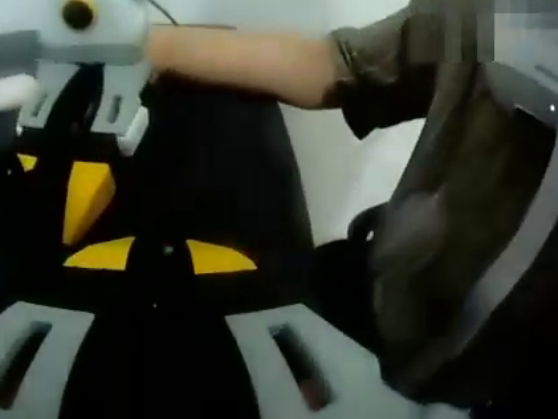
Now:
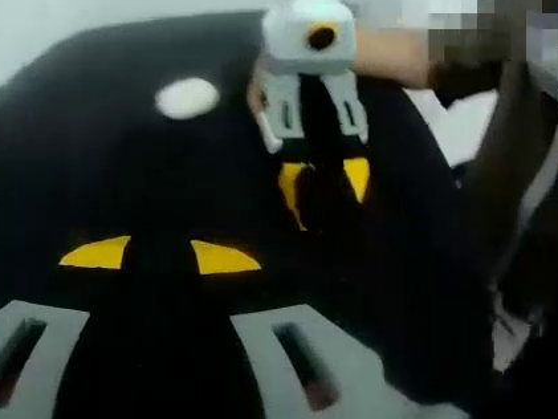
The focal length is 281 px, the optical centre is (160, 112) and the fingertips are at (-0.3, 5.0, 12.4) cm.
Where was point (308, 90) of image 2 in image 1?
[78, 80]
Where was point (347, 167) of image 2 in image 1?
[76, 171]
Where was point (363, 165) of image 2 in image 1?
[102, 172]
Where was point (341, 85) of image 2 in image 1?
[120, 77]
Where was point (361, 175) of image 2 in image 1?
[92, 183]
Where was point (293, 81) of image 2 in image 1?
[69, 70]
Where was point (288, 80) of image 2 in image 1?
[62, 68]
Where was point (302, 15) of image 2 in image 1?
out of view
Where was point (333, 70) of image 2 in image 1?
[110, 59]
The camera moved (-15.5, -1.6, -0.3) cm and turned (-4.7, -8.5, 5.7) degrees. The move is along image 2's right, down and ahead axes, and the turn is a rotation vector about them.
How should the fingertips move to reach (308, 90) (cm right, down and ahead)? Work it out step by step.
Same point in image 1: (78, 80)
Lens distortion: too large to triangulate
Depth by eye ~ 20.8 cm
Right of the camera ~ 12.1 cm
Down from the camera ~ -1.8 cm
From the fingertips = (right, down, depth) - fingertips = (12.1, -1.8, 20.8) - (-0.3, 5.0, 12.4) = (12.4, -6.8, 8.4) cm
Between the fingers? no
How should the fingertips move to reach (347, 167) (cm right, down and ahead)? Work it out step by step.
Same point in image 1: (76, 171)
Lens distortion: too large to triangulate
Depth by eye ~ 16.2 cm
Right of the camera ~ 13.1 cm
Down from the camera ~ 3.8 cm
From the fingertips = (right, down, depth) - fingertips = (13.1, 3.8, 16.2) - (-0.3, 5.0, 12.4) = (13.4, -1.2, 3.8) cm
Between the fingers? no
